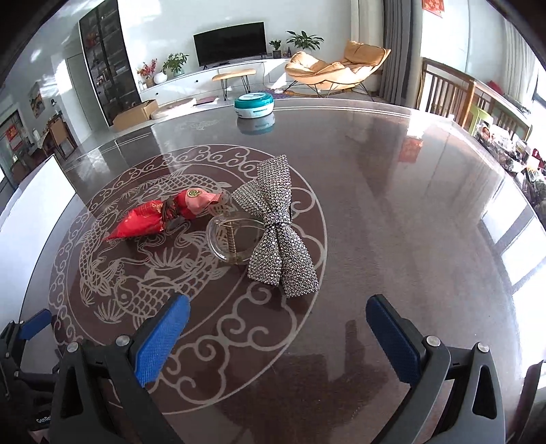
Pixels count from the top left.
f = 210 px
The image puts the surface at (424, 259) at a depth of 5.8 inches.
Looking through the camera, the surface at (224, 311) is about 5.4 inches away.
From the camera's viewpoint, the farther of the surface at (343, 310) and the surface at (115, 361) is the surface at (343, 310).
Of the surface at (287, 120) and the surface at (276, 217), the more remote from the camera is the surface at (287, 120).
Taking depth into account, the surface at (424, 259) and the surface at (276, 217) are 5.3 inches apart.
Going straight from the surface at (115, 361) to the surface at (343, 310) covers 5.2 inches.
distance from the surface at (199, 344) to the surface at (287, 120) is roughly 13.2 inches
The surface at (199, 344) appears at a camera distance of 4.8 inches.
